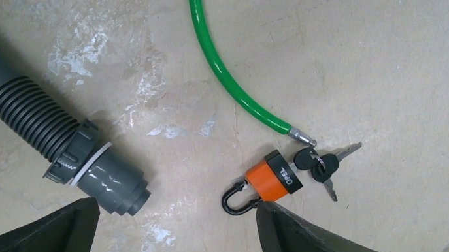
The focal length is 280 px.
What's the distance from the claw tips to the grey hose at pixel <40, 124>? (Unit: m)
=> 0.166 meters
